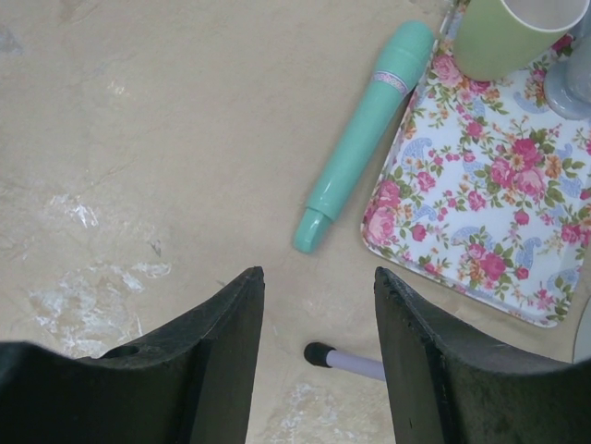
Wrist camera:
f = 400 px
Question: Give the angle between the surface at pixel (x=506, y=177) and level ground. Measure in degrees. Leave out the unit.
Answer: 1

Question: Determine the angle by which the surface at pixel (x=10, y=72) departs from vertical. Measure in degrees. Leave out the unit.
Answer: 90

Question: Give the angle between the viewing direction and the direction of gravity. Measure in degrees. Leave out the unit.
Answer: 9

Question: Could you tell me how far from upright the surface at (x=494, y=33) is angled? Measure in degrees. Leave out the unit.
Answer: 6

